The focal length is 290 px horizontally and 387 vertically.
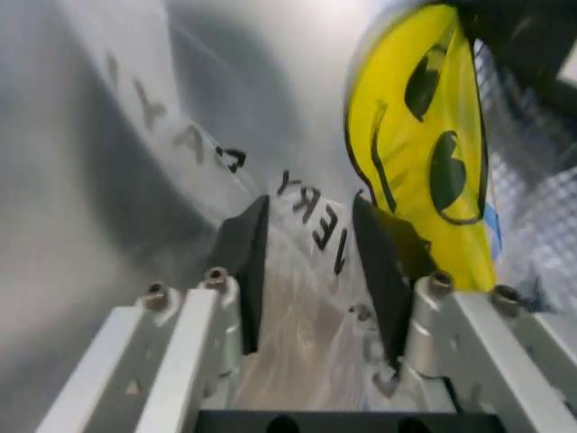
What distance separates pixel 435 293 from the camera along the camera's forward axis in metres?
0.088
